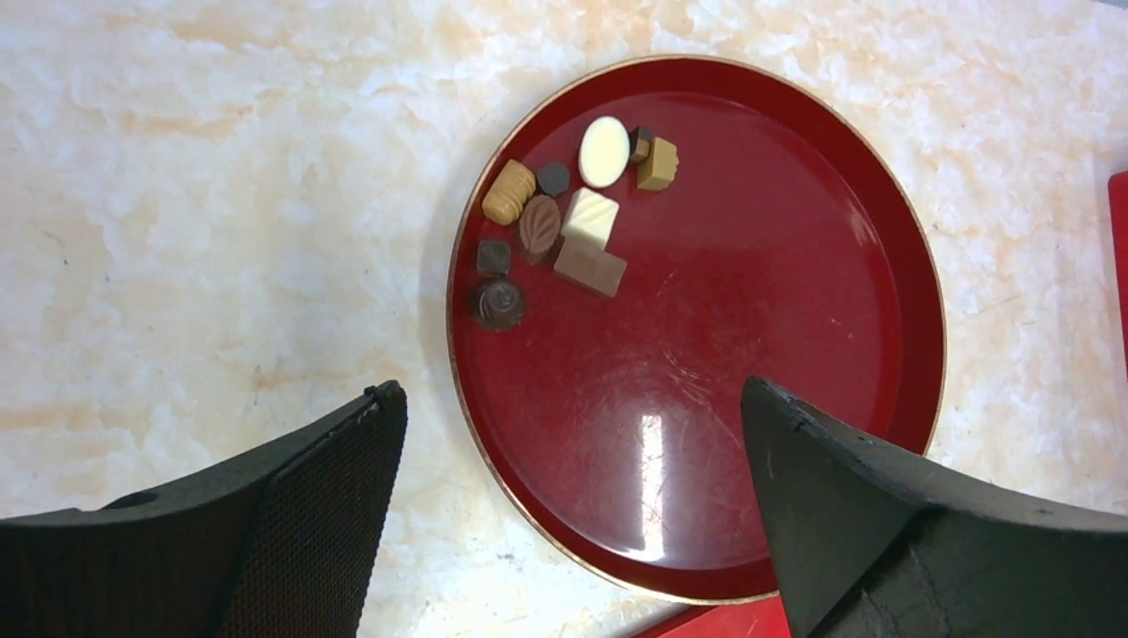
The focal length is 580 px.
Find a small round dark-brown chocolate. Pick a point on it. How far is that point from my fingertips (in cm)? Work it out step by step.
Where the fingertips would meet: at (573, 393), depth ≈ 14.9 cm
Small round dark-brown chocolate: at (495, 298), depth ≈ 28.9 cm
Forward = object depth - fingertip depth = 28.9 - 14.9 = 14.0 cm
Right of the fingertips ≈ -3.9 cm
Down from the fingertips ≈ -3.0 cm
Total distance = sqrt(forward^2 + right^2 + down^2) = sqrt(14.0^2 + (-3.9)^2 + (-3.0)^2) = 14.8 cm
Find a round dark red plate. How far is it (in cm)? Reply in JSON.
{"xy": [781, 289], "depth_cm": 35.4}
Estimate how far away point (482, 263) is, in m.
0.297
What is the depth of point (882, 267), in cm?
37.6
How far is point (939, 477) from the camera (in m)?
0.084
